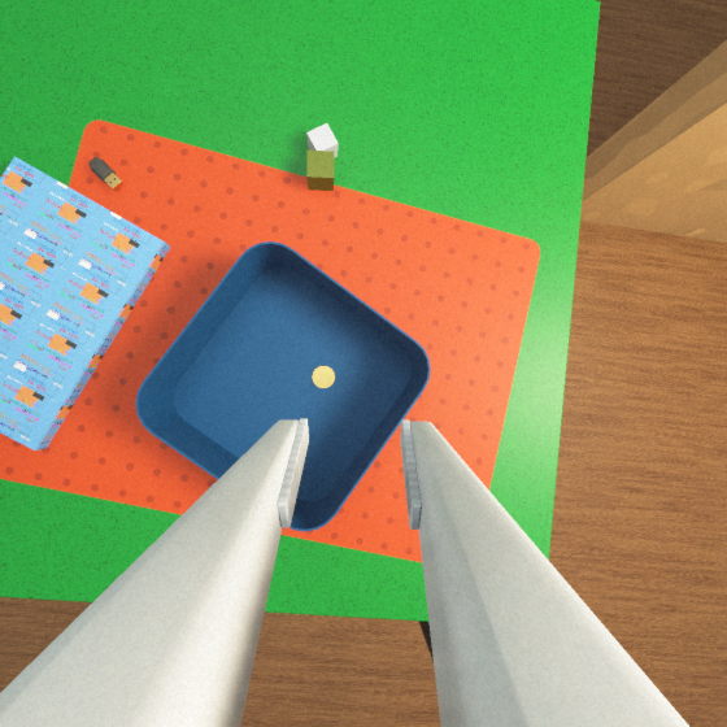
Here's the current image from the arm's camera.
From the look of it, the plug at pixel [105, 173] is 369mm from the camera.
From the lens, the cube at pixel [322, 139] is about 376mm away.
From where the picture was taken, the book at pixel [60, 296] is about 359mm away.
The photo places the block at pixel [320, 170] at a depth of 371mm.
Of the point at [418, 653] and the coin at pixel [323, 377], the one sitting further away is the point at [418, 653].
